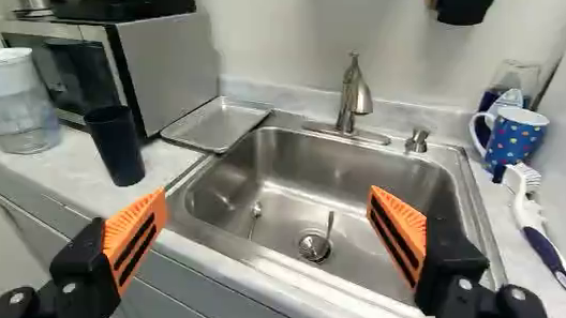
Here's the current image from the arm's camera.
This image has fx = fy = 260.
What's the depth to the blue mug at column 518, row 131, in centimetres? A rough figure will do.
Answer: 52 cm
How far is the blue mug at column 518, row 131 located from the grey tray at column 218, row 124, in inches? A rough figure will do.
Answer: 29 in
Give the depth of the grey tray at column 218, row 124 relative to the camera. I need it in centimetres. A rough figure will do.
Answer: 82 cm
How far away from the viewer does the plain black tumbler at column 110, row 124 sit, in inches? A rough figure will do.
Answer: 20 in
